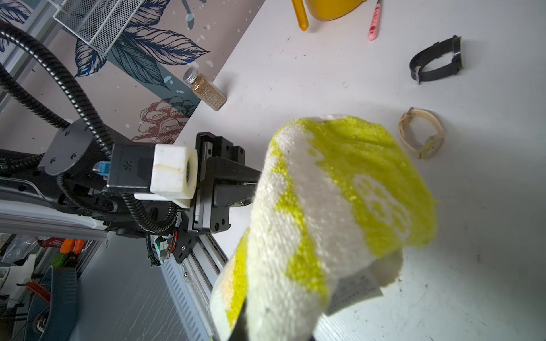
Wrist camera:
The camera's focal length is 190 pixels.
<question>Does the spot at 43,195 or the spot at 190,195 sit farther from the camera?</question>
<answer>The spot at 43,195.</answer>
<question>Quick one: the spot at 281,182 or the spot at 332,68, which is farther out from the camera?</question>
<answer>The spot at 332,68.</answer>
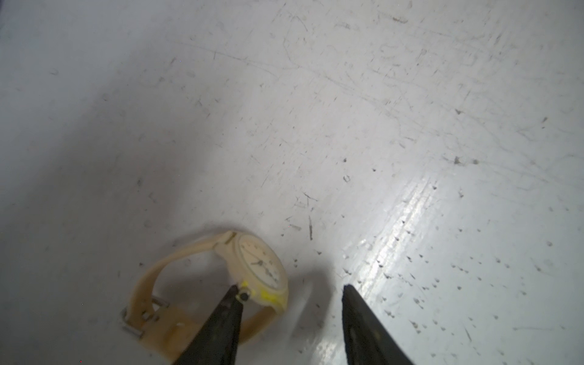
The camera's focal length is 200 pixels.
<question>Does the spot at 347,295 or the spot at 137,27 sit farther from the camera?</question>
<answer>The spot at 137,27.</answer>
